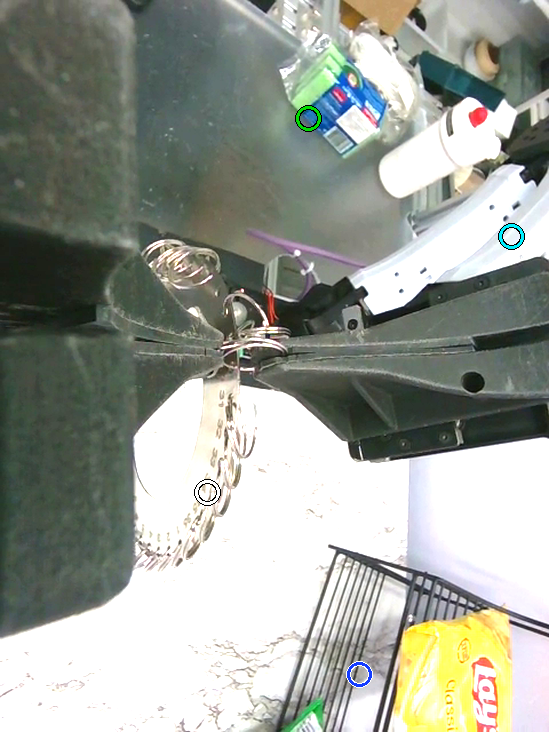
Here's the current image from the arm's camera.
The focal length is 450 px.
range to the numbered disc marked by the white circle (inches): 6.6
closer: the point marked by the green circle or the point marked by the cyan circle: point marked by the cyan circle
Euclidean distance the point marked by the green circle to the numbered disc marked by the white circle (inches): 25.6
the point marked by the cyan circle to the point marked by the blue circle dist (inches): 23.0
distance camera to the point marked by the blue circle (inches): 23.8
